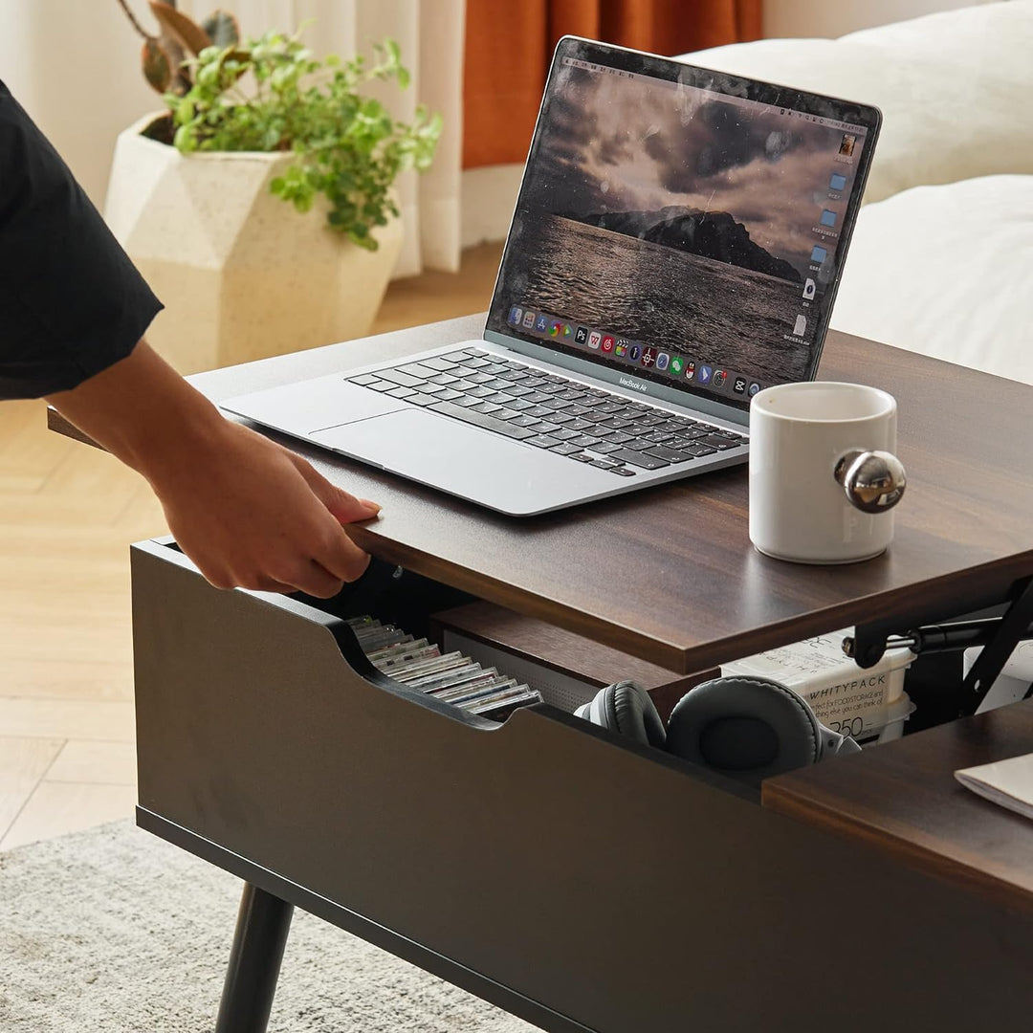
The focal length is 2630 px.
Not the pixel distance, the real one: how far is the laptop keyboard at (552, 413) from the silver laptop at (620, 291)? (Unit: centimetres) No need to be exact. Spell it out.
Eleven centimetres
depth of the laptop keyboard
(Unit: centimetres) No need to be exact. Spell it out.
One hundred sixty-three centimetres
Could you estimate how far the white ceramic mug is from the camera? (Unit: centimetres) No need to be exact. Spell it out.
One hundred forty centimetres
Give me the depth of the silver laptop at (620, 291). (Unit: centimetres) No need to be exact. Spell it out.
One hundred sixty-nine centimetres
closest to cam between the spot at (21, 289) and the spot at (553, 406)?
The spot at (21, 289)
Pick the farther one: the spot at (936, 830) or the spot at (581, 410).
The spot at (581, 410)
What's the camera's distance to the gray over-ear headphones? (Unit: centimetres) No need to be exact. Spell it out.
One hundred fifty-two centimetres
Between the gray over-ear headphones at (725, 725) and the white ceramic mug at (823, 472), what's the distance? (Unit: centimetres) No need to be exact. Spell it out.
Nineteen centimetres
